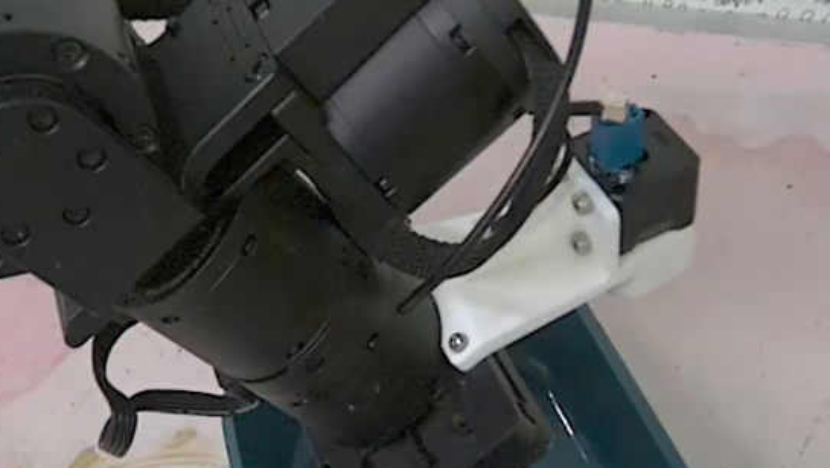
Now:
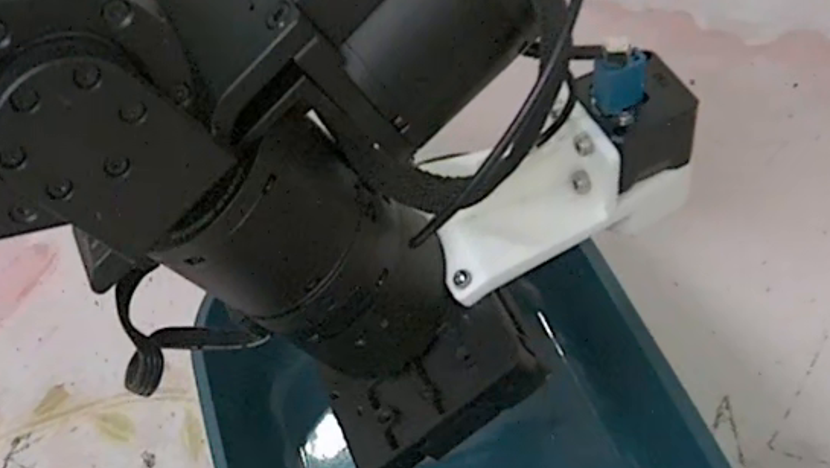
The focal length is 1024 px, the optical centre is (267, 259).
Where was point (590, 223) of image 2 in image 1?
[590, 286]
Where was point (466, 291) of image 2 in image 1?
[462, 355]
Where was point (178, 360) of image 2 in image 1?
[196, 425]
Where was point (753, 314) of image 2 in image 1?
[749, 398]
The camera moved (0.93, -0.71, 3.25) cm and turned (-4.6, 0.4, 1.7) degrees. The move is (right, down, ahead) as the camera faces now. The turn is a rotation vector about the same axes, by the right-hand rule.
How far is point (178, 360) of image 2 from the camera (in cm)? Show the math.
Match in image 1: (196, 425)
Lens distortion: small, but non-square pixels can throw off triangulation
Estimated depth: about 51.6 cm
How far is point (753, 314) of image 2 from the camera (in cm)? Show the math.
Match in image 1: (749, 398)
Lens distortion: small, but non-square pixels can throw off triangulation
Estimated depth: about 42.7 cm
